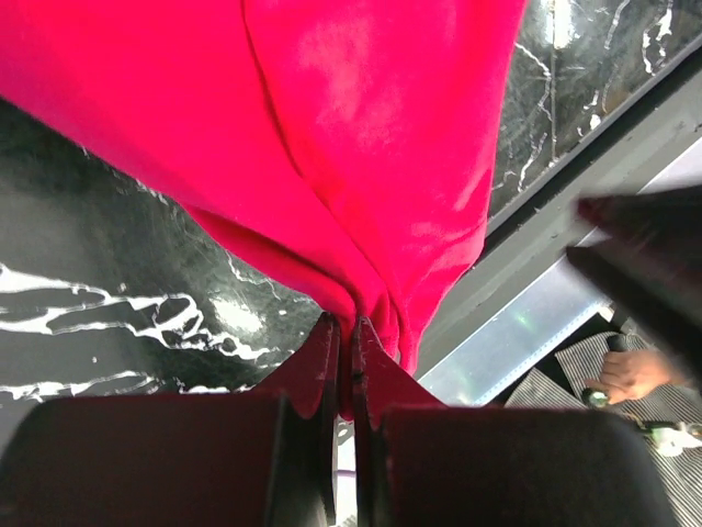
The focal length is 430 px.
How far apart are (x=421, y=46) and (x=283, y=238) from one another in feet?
0.26

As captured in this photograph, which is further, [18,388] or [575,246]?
[575,246]

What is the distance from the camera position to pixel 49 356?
156mm

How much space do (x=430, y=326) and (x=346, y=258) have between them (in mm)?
211

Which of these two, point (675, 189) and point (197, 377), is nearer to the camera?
point (675, 189)

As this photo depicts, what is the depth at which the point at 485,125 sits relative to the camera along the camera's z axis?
177 mm

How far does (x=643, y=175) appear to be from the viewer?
0.38m

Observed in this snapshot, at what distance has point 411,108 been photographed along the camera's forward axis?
15.7cm

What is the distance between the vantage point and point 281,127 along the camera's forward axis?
136 millimetres

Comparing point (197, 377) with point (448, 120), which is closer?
point (448, 120)

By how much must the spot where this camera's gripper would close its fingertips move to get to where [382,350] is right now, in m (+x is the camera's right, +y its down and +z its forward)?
(0.009, 0.001, -0.044)

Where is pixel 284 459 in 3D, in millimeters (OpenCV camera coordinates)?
(-6, 18, 40)

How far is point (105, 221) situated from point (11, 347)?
0.06m

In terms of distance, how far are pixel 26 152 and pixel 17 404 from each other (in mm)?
110

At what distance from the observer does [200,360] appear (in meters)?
0.21

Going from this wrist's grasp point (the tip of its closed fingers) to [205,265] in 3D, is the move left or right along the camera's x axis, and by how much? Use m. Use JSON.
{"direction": "left", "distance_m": 0.056}

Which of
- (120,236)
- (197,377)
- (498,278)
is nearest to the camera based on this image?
(120,236)

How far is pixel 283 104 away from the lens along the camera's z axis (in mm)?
128

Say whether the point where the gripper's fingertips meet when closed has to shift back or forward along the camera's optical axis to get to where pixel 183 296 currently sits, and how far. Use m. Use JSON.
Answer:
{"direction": "forward", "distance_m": 0.024}

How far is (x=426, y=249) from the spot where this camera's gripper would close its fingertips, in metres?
0.07

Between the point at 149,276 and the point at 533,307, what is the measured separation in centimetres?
43.3

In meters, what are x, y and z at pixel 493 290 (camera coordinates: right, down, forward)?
(0.120, 0.020, 0.366)

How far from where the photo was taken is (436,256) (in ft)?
0.67

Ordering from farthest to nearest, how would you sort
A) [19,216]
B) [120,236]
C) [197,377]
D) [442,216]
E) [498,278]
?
[498,278]
[197,377]
[442,216]
[120,236]
[19,216]

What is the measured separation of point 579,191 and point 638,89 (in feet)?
0.26

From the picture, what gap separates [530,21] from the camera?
0.573 feet

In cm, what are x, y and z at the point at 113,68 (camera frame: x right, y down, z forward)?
(-5.8, -4.8, 10.2)
